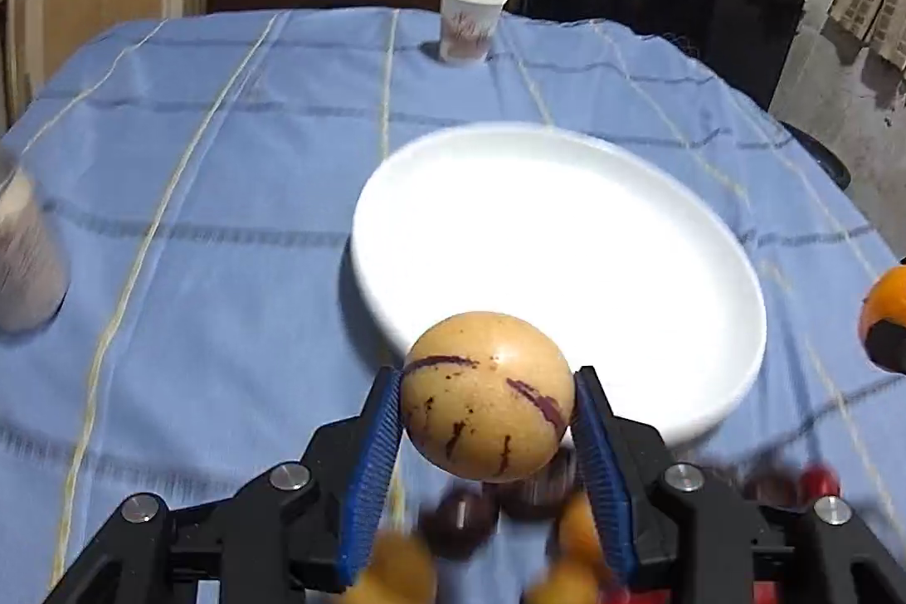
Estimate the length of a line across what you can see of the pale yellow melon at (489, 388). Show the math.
Actual size ≈ 3.8 cm
Edges: (472, 479), (503, 314)
Size in pixels = √((503 - 472)² + (479 - 314)²) = 168 px
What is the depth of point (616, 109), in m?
0.540
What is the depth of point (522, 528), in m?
0.204
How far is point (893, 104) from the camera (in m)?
1.170
